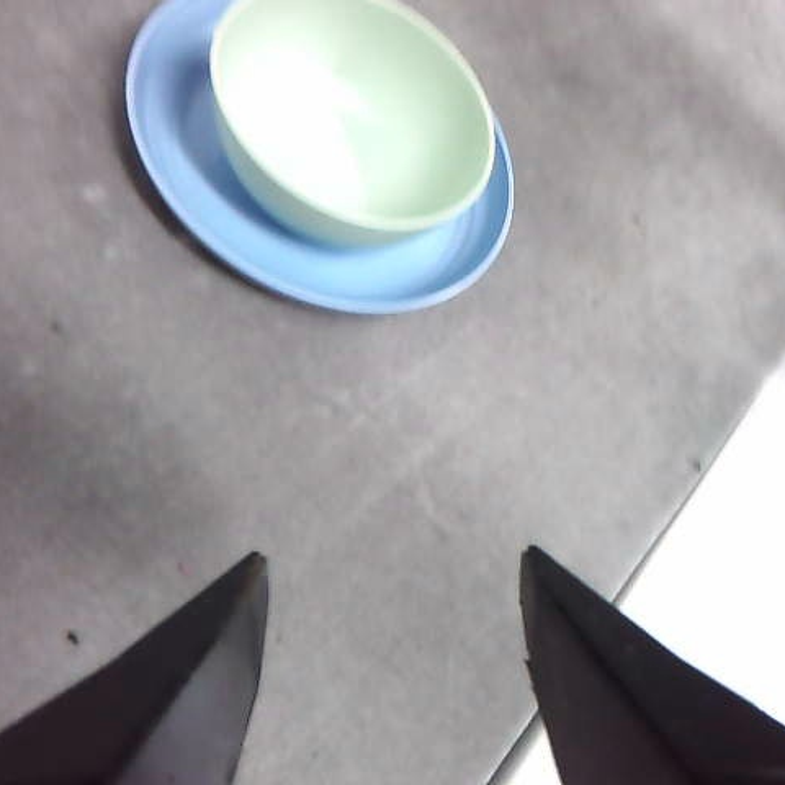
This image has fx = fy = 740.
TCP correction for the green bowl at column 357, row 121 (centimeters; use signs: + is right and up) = -2.3, +6.8
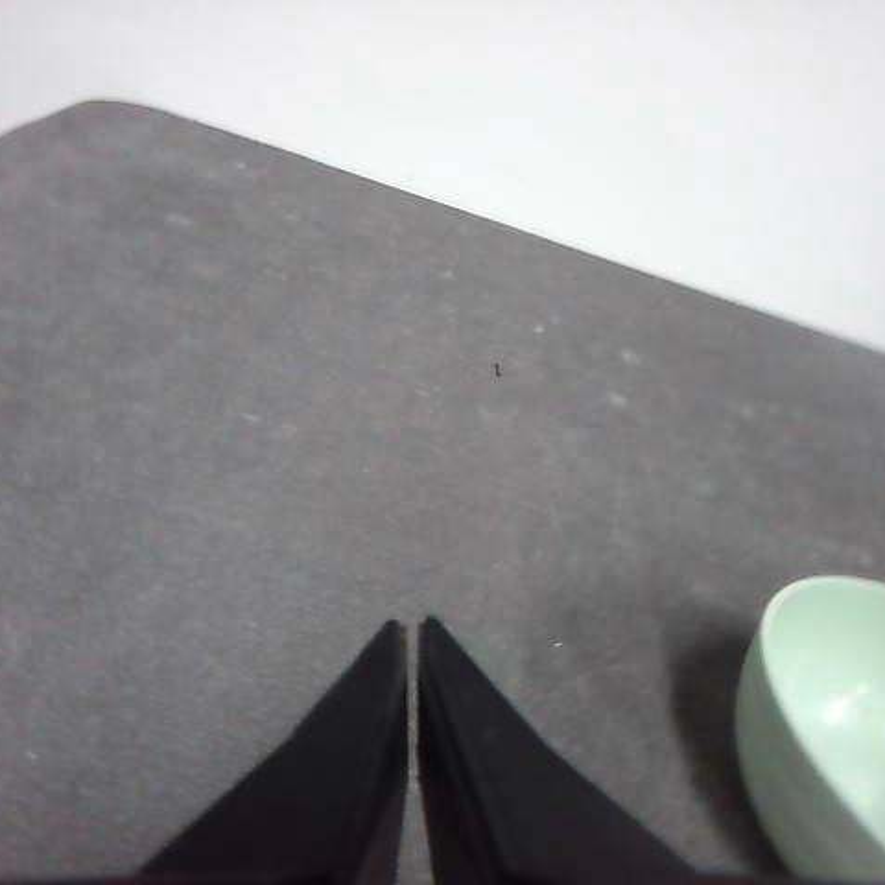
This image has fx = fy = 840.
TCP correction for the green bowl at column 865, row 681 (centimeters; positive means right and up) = +16.1, -11.5
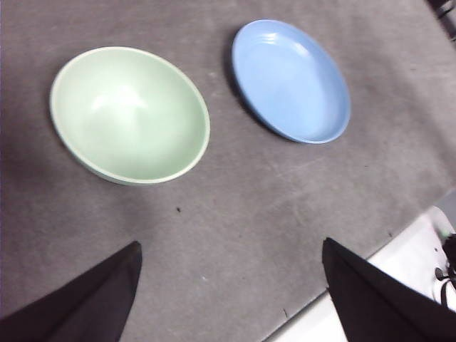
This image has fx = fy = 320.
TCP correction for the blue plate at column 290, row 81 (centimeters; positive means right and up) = +8.4, +2.8
